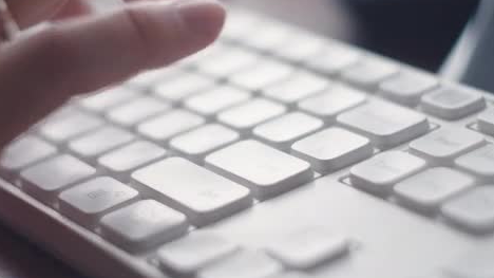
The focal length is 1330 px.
> What depth does the camera see the white key cap located at (192, 190) at? Report lengths in cm. Just the number.
30.2
